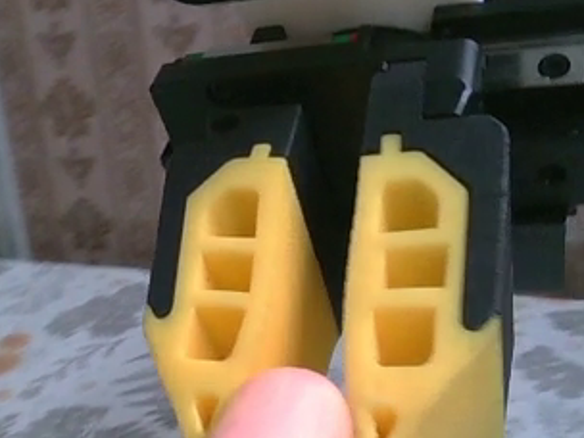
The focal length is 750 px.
**What depth would a depth sensor at the camera report for the surface at (x=500, y=243) (centimetres)? Answer in a sentence.**
The camera is separated from the surface at (x=500, y=243) by 12.6 centimeters.

**Hey, which is nearer the camera, the surface at (x=364, y=106) or the surface at (x=544, y=354)? Answer in a sentence.**
Looking at the surface at (x=364, y=106) and the surface at (x=544, y=354), what sits nearer the lens is the surface at (x=364, y=106).

**Judge whether the surface at (x=565, y=112) lies more than 9.5 centimeters away from the camera. Return a boolean.**
true

